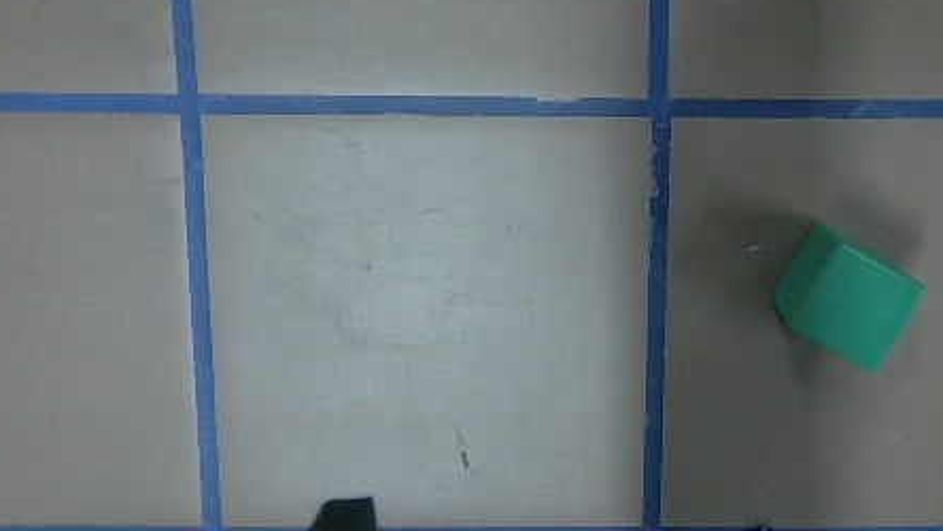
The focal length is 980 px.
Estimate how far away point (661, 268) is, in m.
0.519
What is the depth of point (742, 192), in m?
0.513
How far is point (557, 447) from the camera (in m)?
0.536
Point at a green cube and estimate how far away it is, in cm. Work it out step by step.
Pixel: (839, 296)
Edge pixels: (790, 268), (901, 331)
Size in pixels = sqrt((901 - 790)^2 + (331 - 268)^2) = 128 px
Actual size ≈ 6.1 cm
Distance = focal length * actual size / size in pixels = 980 * 6.1 / 128 = 46.7 cm
